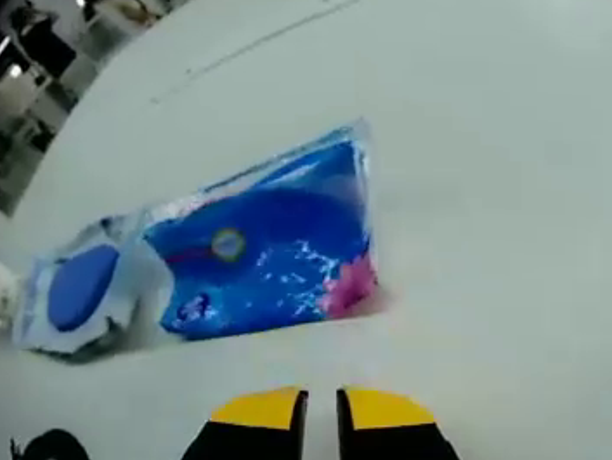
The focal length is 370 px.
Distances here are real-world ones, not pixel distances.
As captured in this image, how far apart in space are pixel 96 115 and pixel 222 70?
37.5 centimetres

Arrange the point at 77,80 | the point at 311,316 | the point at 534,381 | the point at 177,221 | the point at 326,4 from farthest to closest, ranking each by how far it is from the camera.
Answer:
the point at 77,80, the point at 326,4, the point at 177,221, the point at 311,316, the point at 534,381

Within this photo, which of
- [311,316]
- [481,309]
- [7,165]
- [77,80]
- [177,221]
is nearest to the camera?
[481,309]

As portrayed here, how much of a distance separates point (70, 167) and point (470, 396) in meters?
0.600

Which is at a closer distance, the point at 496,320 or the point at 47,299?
the point at 496,320

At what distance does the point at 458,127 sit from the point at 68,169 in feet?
1.852

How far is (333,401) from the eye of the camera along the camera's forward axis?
137 millimetres

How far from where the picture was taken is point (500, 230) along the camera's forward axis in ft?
0.463

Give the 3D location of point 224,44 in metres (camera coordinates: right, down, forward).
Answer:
(-0.109, -0.244, 0.434)

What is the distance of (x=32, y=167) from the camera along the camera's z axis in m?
3.347

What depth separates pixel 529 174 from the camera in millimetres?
147

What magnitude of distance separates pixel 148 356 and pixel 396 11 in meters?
0.336

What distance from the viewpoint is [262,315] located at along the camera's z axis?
6.85 inches

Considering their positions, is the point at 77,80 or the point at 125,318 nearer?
the point at 125,318

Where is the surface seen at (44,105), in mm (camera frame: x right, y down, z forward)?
(-2644, -1217, 2853)

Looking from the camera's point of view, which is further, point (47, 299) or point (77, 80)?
point (77, 80)

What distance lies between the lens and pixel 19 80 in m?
3.028

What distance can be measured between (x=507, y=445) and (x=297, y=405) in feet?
0.248

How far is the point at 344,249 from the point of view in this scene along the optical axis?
0.548ft

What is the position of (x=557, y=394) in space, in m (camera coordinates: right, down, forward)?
(0.087, 0.059, 0.097)

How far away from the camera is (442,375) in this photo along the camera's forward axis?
0.403 feet

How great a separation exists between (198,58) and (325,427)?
47.6 centimetres

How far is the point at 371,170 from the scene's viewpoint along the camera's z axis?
19.4 centimetres
